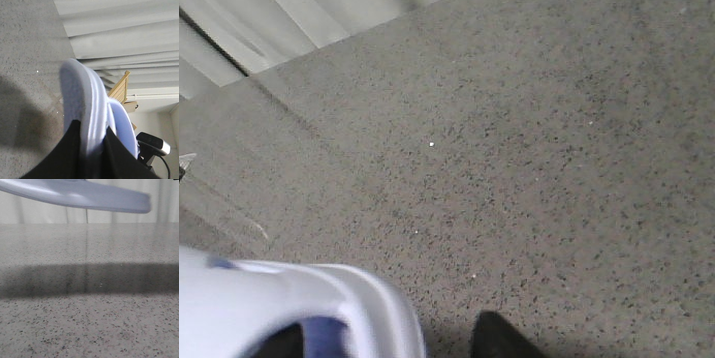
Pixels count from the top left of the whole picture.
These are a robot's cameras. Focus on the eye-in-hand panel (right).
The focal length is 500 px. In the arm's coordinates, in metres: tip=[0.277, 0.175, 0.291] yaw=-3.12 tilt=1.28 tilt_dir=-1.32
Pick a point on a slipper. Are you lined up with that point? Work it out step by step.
Slipper: pixel (188, 330)
Where the gripper would land, going straight down: (391, 353)
Offset right in the picture: about -0.034 m
Offset up in the picture: about 0.004 m
Picture right, in the arm's axes = (cos(yaw), sin(yaw)) = (cos(-3.12), sin(-3.12)) = (-1.000, -0.022)
Picture up, in the arm's axes = (-sin(yaw), cos(yaw)) = (0.022, -1.000)
Move = offset right * picture right + offset up * picture up = -0.034 * (-1.000, -0.022) + 0.004 * (0.022, -1.000) = (0.034, -0.003) m
Target = tip + move = (0.277, 0.175) + (0.034, -0.003) = (0.311, 0.172) m
Length of the move = sqrt(0.034^2 + (-0.003)^2) = 0.034 m
Lined up (within 0.02 m)? 0.034 >= 0.02, so no
